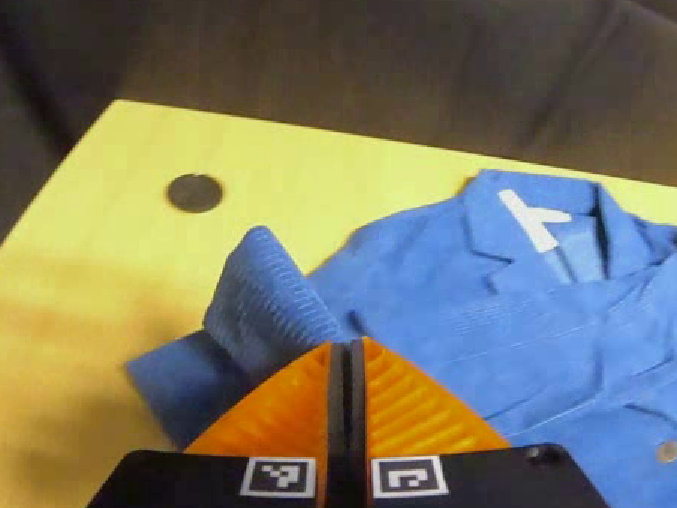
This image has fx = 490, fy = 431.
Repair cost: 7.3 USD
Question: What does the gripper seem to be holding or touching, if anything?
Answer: Apparently part of the blue fabric

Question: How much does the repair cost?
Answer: The repair costs 7.3 USD.

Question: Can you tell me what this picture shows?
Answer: A gripper with orange ribbed fingers is positioned over a blue garment spread on a yellowish tabletop.

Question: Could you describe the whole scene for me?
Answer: A blue collared garment with a white label inside its neck lies on a pale yellow, wood-like tabletop, with part of its fabric bunched up. A gripper with orange ribbed fingers and black-and-white square markers reaches in from the bottom. A dark round spot is on the table towards the upper left, and the area beyond the table is dark brown.

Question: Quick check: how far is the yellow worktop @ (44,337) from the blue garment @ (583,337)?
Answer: 442 mm

